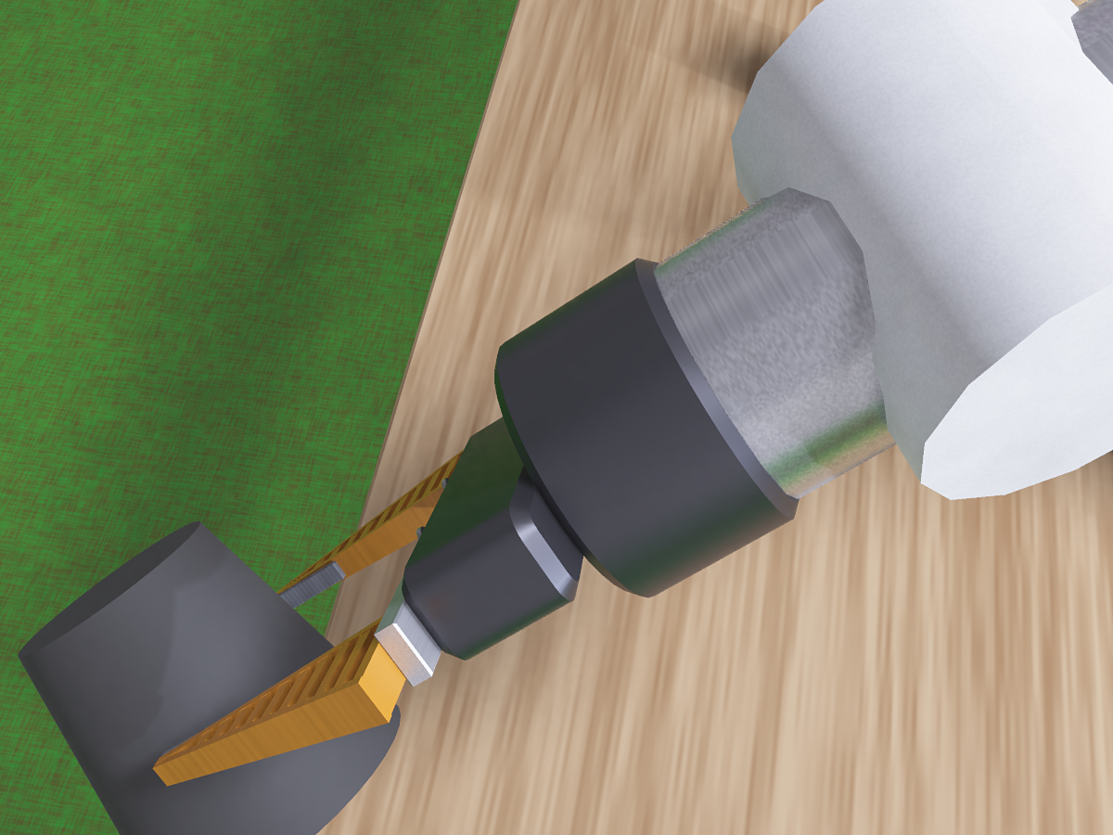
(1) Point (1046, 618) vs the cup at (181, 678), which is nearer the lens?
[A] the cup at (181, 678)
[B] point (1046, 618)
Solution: A
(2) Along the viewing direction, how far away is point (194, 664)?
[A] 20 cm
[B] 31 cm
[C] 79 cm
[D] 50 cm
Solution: B
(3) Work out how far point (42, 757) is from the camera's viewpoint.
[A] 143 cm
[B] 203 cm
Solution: A
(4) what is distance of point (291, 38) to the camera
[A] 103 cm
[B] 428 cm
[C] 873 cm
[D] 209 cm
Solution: D
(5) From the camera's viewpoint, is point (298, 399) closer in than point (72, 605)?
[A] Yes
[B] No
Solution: B
